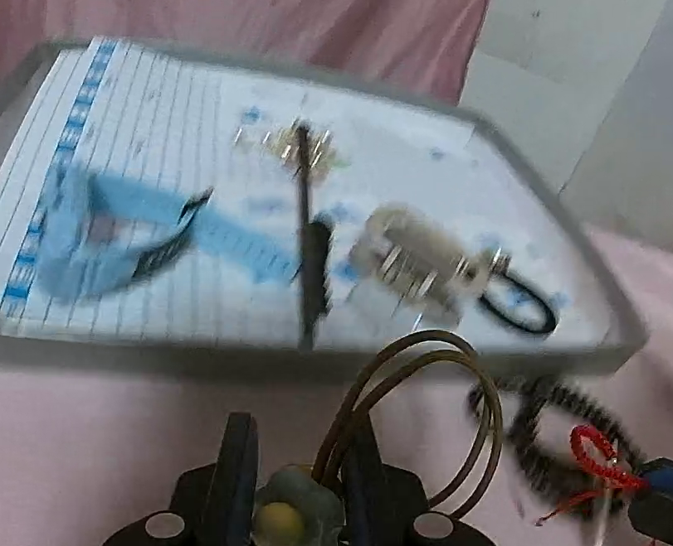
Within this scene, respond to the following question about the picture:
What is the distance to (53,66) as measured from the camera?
263 mm

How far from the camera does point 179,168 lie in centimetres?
26.3

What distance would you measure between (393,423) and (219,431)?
0.068 metres

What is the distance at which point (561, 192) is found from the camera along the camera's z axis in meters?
1.214

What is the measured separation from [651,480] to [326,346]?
0.391 ft

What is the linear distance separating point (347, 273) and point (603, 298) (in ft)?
0.543

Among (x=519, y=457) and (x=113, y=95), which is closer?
(x=519, y=457)

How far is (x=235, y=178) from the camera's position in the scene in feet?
0.895

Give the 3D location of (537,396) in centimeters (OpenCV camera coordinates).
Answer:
(9.6, 5.7, 22.3)

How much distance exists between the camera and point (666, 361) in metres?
0.298

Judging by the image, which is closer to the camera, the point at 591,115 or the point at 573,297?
the point at 573,297

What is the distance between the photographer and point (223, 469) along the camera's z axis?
90 millimetres

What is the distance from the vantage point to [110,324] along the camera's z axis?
0.177m

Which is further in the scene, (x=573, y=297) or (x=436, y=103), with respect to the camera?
(x=436, y=103)

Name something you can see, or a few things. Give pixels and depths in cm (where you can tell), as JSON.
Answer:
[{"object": "grey tray", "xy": [124, 350], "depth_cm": 15.1}, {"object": "brown cord hair tie", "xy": [422, 403]}, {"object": "light blue watch", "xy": [117, 246], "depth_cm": 16.9}, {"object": "black elastic ring", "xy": [519, 305]}, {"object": "pale green flower charm", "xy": [295, 515], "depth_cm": 9.5}, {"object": "thin black bar", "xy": [308, 246], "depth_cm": 23.6}]

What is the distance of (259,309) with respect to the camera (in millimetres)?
210

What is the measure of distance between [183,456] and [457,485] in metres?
0.098

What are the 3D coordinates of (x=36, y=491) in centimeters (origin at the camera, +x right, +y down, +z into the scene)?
(-9.0, 6.6, 12.5)
